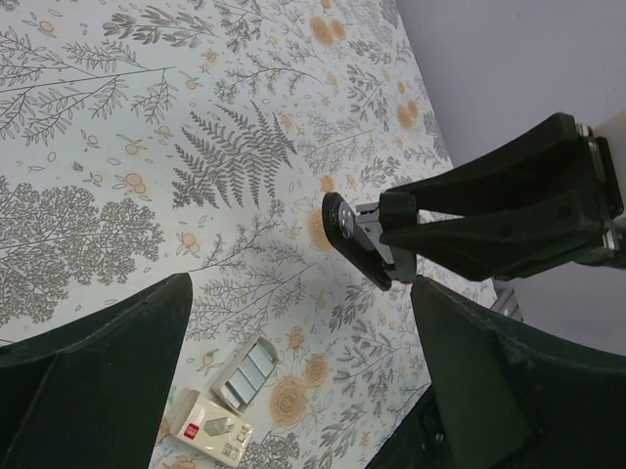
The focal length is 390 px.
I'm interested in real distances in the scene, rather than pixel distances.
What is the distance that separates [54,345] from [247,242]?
10.29 inches

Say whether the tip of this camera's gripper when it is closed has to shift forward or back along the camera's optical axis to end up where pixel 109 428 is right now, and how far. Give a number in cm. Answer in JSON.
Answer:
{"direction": "back", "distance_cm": 6.3}

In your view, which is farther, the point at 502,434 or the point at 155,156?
the point at 155,156

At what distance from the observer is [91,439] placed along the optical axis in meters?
0.08

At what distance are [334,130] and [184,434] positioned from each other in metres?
0.35

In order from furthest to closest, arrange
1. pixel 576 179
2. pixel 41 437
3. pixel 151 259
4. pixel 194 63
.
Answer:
1. pixel 194 63
2. pixel 151 259
3. pixel 576 179
4. pixel 41 437

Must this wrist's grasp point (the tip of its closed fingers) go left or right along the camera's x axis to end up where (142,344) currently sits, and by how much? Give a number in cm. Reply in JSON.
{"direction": "left", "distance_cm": 4.3}

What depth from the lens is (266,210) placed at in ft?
1.19

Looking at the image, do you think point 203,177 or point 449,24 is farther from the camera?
point 449,24

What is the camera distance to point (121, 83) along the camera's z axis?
29.1 cm

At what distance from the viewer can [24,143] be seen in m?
0.24

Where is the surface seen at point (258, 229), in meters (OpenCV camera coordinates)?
(-0.042, -0.008, 0.350)

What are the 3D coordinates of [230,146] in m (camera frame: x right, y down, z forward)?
(-0.068, -0.084, 0.349)

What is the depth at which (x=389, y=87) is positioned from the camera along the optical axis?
57.4 cm

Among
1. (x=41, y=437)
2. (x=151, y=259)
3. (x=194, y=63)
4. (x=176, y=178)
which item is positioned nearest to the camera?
(x=41, y=437)

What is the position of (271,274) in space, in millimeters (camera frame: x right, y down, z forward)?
(-31, 33, 350)

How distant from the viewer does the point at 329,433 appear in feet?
1.17

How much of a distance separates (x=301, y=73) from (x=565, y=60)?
41.7 centimetres

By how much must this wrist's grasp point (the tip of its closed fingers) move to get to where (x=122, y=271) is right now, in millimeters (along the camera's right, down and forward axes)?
(-124, 5, 114)

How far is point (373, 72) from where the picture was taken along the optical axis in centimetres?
54.8

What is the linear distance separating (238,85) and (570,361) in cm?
36.5

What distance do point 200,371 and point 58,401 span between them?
0.23 m

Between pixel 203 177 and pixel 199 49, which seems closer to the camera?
pixel 203 177

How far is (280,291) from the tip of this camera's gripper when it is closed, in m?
0.21

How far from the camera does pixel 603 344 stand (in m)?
0.65

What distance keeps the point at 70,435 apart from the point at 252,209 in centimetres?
28.5

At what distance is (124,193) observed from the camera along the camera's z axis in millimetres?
275
